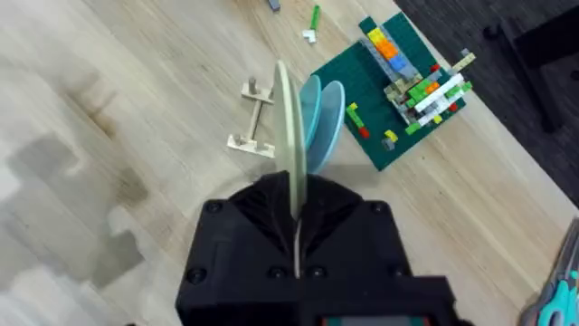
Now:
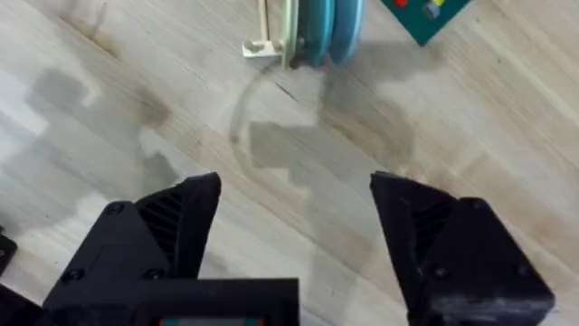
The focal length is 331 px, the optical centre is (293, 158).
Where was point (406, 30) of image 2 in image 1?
[368, 156]
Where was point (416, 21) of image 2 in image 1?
[376, 150]
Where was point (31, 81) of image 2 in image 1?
[17, 144]
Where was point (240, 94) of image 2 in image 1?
[218, 187]
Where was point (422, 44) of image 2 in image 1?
[379, 169]
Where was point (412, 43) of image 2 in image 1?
[371, 167]
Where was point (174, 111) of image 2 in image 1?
[151, 194]
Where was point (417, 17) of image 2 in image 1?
[377, 148]
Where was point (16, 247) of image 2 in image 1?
out of view
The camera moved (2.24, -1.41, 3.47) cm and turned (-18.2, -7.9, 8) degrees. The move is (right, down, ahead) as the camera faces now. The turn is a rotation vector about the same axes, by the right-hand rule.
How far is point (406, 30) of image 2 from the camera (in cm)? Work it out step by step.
Same point in image 1: (368, 156)
Lens distortion: small
Without the rotation = (368, 156) rotated by (18.2, 7.9, -8) degrees = (415, 29)
Parallax in x = 415 − 406 = 9 px, too small to triangulate
Depth ≈ 37.0 cm
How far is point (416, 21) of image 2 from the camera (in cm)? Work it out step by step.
Same point in image 1: (376, 150)
Lens distortion: small
Without the rotation = (376, 150) rotated by (18.2, 7.9, -8) degrees = (424, 21)
Parallax in x = 424 − 416 = 8 px, too small to triangulate
Depth ≈ 36.5 cm
